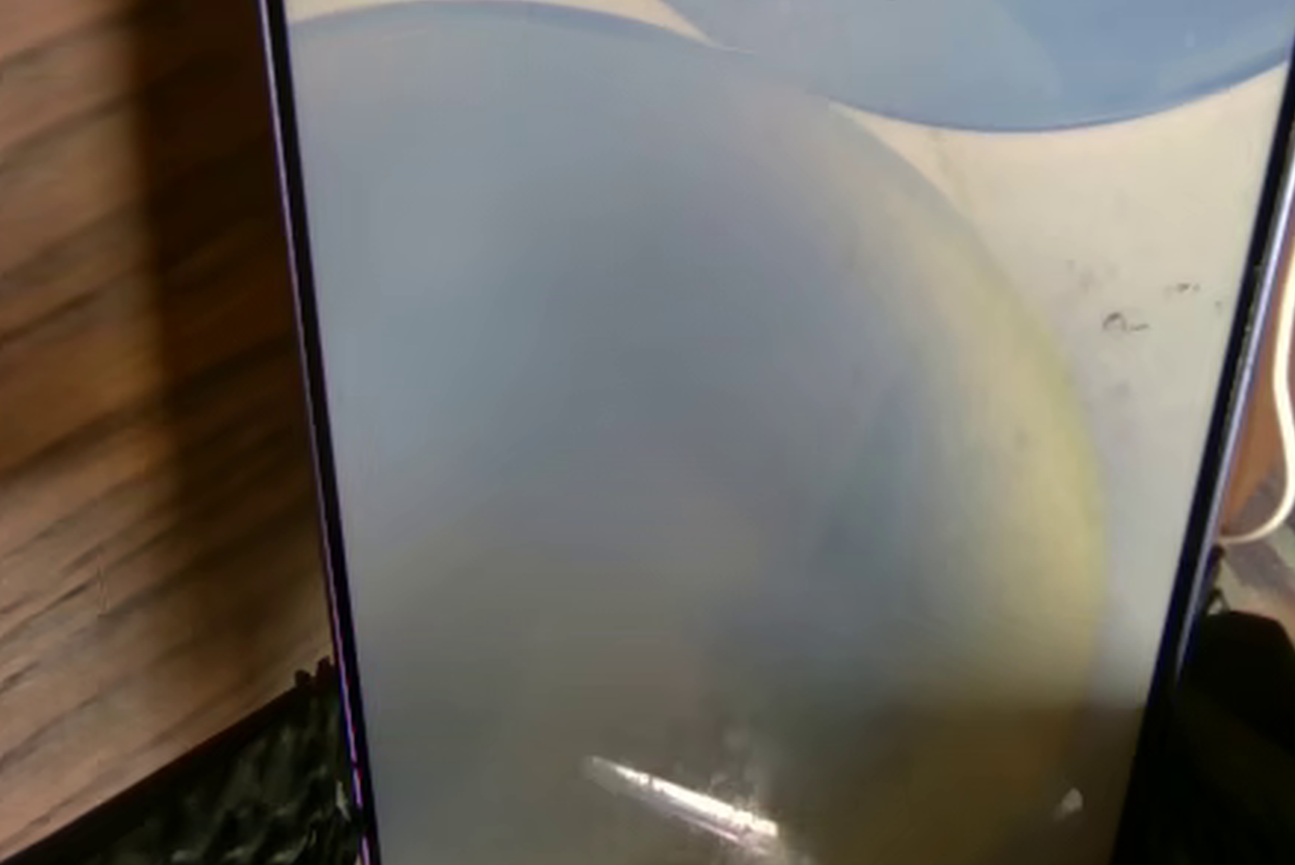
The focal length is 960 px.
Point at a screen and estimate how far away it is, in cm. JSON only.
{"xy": [789, 391], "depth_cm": 7.2}
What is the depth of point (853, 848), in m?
0.09
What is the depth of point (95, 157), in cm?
9.1
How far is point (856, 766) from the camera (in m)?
0.08
